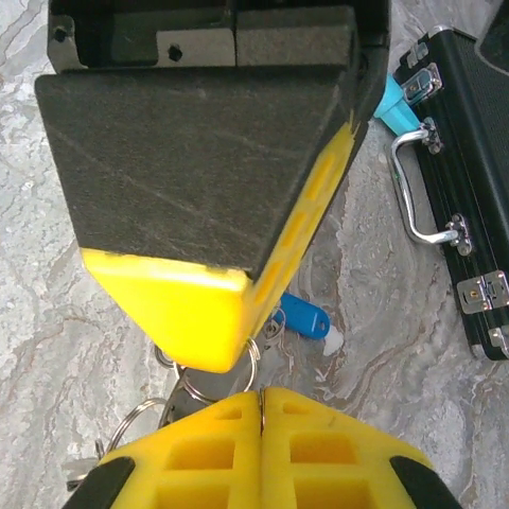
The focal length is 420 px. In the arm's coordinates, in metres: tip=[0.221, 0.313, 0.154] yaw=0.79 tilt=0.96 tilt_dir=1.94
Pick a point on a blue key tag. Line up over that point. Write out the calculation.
Blue key tag: at (303, 316)
Where the gripper would land: (123, 424)
Offset right in the image ~ 0.100 m
Offset up in the image ~ 0.061 m
Image right, in the arm's axes = (cos(yaw), sin(yaw)) = (cos(0.79), sin(0.79)) = (0.704, 0.710)
Image up, in the arm's axes = (-sin(yaw), cos(yaw)) = (-0.710, 0.704)
Move = offset right * image right + offset up * image up = 0.100 * (0.704, 0.710) + 0.061 * (-0.710, 0.704) = (0.027, 0.114) m
Target = tip + move = (0.221, 0.313) + (0.027, 0.114) = (0.248, 0.427) m
Distance to move = sqrt(0.027**2 + 0.114**2) = 0.117 m
Lined up before moving (within 0.02 m)? 0.117 >= 0.02, so no
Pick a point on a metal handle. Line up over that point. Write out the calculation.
Metal handle: at (408, 202)
Where the gripper would land: (123, 424)
Offset right in the image ~ 0.215 m
Offset up in the image ~ 0.172 m
Image right, in the arm's axes = (cos(yaw), sin(yaw)) = (cos(0.79), sin(0.79)) = (0.704, 0.710)
Image up, in the arm's axes = (-sin(yaw), cos(yaw)) = (-0.710, 0.704)
Move = offset right * image right + offset up * image up = 0.215 * (0.704, 0.710) + 0.172 * (-0.710, 0.704) = (0.029, 0.274) m
Target = tip + move = (0.221, 0.313) + (0.029, 0.274) = (0.250, 0.587) m
Distance to move = sqrt(0.029**2 + 0.274**2) = 0.276 m
Lined up before moving (within 0.02 m)? 0.276 >= 0.02, so no
